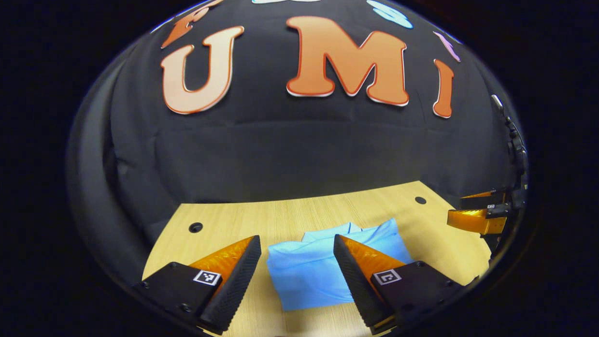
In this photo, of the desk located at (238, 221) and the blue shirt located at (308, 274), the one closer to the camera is the blue shirt.
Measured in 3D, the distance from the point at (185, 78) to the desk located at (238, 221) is fifty-two centimetres.
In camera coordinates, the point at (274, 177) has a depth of forty-five centimetres.
